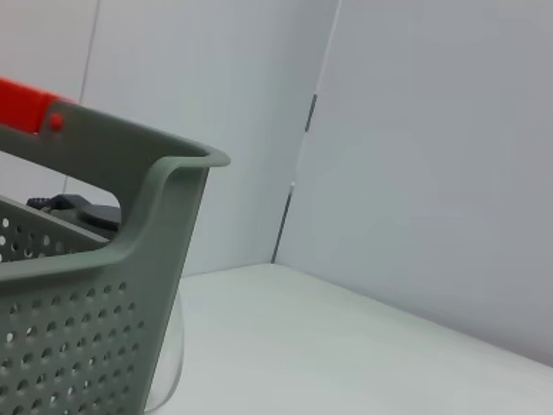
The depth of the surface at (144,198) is thirty-three centimetres.
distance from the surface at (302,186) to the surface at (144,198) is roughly seventy-one centimetres
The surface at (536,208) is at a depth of ninety-three centimetres.
